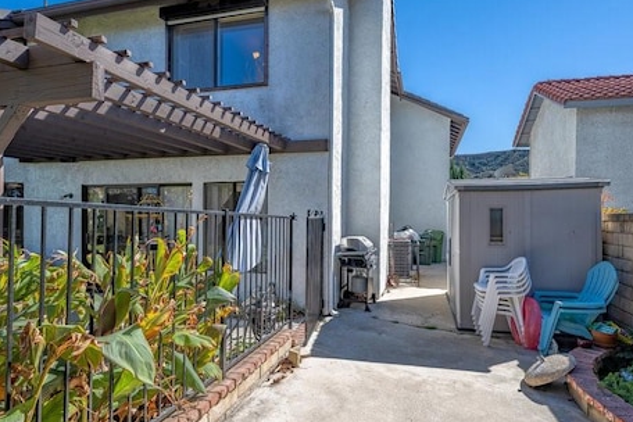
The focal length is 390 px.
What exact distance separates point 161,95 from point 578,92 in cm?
1059

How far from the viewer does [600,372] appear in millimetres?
4447

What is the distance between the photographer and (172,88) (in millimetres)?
4486

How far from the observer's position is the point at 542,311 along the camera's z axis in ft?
18.2

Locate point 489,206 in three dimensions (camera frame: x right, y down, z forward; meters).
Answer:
(2.80, -0.07, 6.27)

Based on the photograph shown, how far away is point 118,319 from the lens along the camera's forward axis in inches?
89.2

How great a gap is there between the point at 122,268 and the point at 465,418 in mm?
3061

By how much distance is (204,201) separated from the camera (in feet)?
25.9

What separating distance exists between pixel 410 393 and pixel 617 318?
13.0 ft

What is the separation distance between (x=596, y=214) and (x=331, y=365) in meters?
4.67

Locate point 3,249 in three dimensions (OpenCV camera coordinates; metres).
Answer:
(-2.56, 0.32, 3.32)

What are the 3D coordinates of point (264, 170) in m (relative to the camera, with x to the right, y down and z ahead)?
(-0.84, -0.66, 6.47)

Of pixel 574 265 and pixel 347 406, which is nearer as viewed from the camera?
pixel 347 406

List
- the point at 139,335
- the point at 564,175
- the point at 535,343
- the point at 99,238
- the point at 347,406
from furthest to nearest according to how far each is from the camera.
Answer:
the point at 564,175
the point at 99,238
the point at 535,343
the point at 347,406
the point at 139,335

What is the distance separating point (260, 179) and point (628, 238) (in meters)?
5.55

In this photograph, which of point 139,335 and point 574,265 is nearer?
point 139,335

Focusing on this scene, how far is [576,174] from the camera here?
987 centimetres

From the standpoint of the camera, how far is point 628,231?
544 centimetres

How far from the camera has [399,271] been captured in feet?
37.7

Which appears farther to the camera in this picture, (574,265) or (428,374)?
(574,265)

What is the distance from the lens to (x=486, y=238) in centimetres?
627

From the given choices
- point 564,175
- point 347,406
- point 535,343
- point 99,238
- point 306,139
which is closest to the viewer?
point 347,406

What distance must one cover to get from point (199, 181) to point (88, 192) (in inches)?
109
